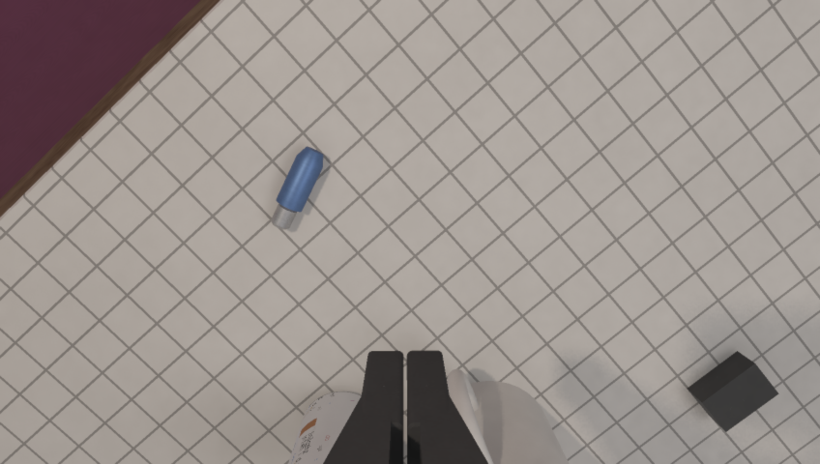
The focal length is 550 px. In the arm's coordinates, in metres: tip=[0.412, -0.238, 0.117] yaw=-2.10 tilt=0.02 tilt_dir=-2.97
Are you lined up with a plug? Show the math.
Plug: at (297, 187)
Spot straight below the gripper: (401, 221)
Offset right in the picture ≈ -0.058 m
Offset up in the picture ≈ 0.023 m
Picture right, in the arm's axes = (cos(yaw), sin(yaw)) = (cos(-2.10), sin(-2.10)) = (-0.505, -0.863)
Picture up, in the arm's axes = (-sin(yaw), cos(yaw)) = (0.863, -0.505)
Move = offset right · picture right + offset up · picture up = -0.058 · (-0.505, -0.863) + 0.023 · (0.863, -0.505) = (0.049, 0.038) m
Target = tip + move = (0.412, -0.238) + (0.049, 0.038) = (0.461, -0.200) m
Distance to move = √(0.049² + 0.038²) = 0.062 m
Lined up (within 0.02 m)? 0.062 ≥ 0.02, so no
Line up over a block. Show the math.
Block: at (733, 391)
Spot straight below the gripper: (401, 221)
Offset right in the picture ≈ 0.204 m
Offset up in the picture ≈ -0.104 m
Picture right, in the arm's axes = (cos(yaw), sin(yaw)) = (cos(-2.10), sin(-2.10)) = (-0.505, -0.863)
Picture up, in the arm's axes = (-sin(yaw), cos(yaw)) = (0.863, -0.505)
Move = offset right · picture right + offset up · picture up = 0.204 · (-0.505, -0.863) + (-0.104) · (0.863, -0.505) = (-0.193, -0.124) m
Target = tip + move = (0.412, -0.238) + (-0.193, -0.124) = (0.219, -0.362) m
Distance to move = √((-0.193)² + (-0.124)²) = 0.229 m
Lined up to begin with (within 0.02 m)? 0.229 ≥ 0.02, so no
